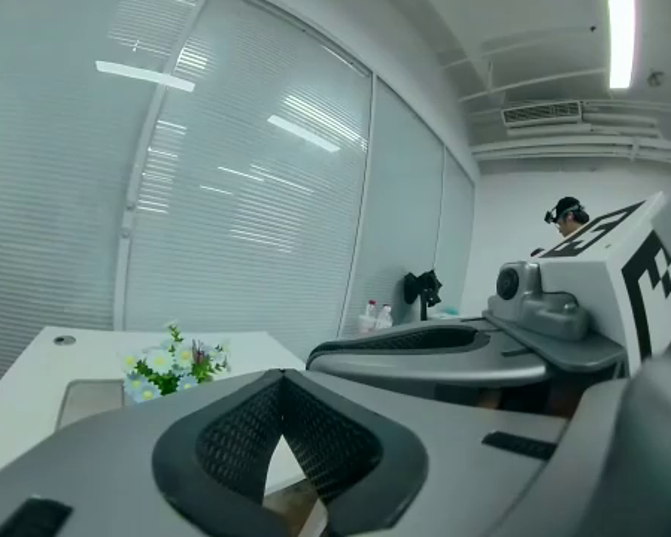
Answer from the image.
How much distance lies between the tray at 90,399 and pixel 474,249, point to point? (Unit: centimeters)
roughly 344.8 centimeters
Along the viewing direction, how far away is pixel 471,311? (Unit: centimeters)
Close to 270.6 centimeters.
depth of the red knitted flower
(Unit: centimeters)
The camera can't see the red knitted flower from here.
Do you see a flower anywhere? (yes/no)
Yes
